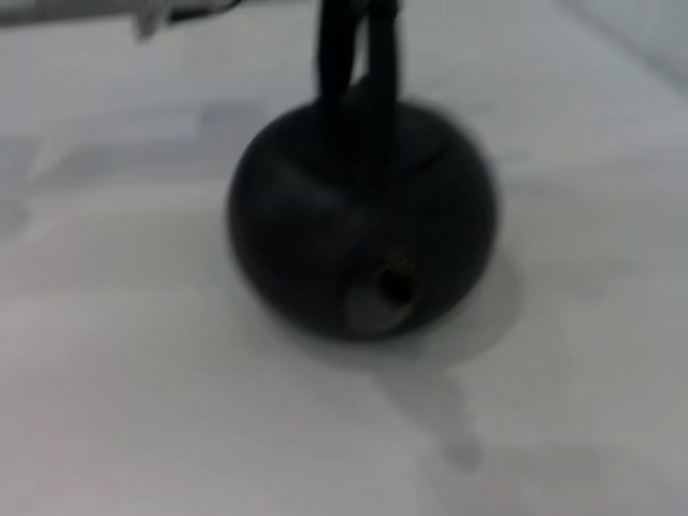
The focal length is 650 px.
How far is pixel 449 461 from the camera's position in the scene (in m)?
0.266

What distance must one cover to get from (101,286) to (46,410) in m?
0.081

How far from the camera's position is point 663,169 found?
16.85 inches

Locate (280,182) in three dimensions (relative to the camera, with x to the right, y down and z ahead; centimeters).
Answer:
(-3.1, -3.4, 28.3)

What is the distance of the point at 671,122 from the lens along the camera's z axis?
47.4cm

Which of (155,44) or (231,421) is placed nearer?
(231,421)

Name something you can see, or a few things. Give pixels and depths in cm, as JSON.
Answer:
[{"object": "teapot", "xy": [360, 232], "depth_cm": 26.3}]

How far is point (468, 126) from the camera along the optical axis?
47.8cm

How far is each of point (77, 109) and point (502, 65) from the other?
34.8cm

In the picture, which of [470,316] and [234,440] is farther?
[470,316]

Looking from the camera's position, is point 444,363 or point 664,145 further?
point 664,145

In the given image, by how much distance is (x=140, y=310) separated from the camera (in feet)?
1.105

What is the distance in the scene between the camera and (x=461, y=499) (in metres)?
0.253

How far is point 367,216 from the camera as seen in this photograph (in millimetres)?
264

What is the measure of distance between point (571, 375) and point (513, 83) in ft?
0.999

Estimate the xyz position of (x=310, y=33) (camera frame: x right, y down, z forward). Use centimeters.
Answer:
(-3.9, -21.5, 62.2)

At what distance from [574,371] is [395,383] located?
0.271 feet

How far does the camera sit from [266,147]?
299 mm
